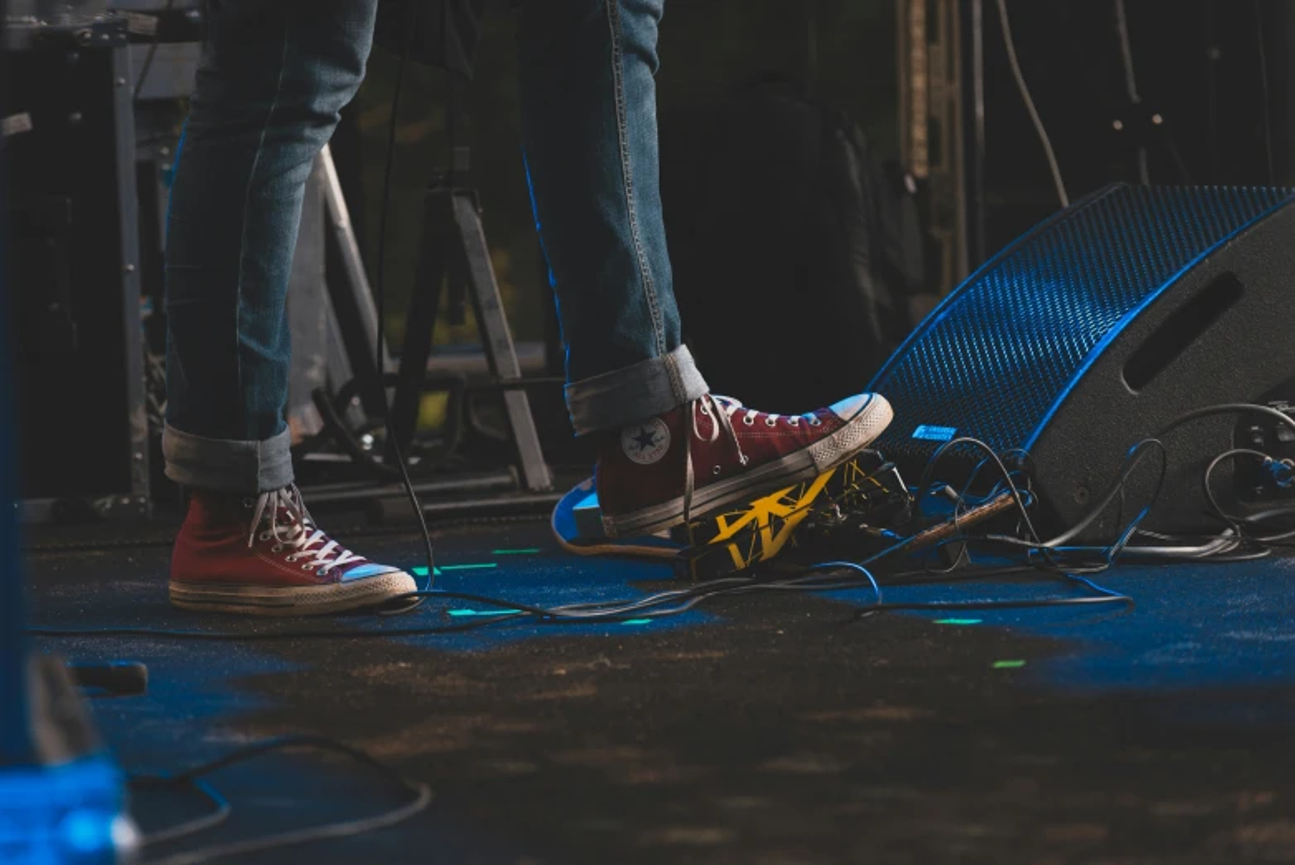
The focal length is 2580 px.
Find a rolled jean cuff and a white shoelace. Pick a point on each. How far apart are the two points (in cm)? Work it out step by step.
Rolled jean cuff: at (635, 391), depth ≈ 244.1 cm
White shoelace: at (298, 532), depth ≈ 245.0 cm
Gap in the image plane ≈ 34.7 cm
Depth gap = 245.0 − 244.1 = 0.9 cm
Total distance = √(gap in the image plane² + depth gap²) = √(34.7² + 0.9²) = 34.7 cm
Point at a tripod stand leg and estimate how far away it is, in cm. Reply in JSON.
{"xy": [500, 340], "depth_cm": 335.4}
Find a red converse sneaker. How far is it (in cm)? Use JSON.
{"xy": [722, 456], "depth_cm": 246.1}
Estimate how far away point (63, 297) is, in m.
3.411
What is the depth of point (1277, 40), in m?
3.540
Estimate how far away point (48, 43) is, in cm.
340.1
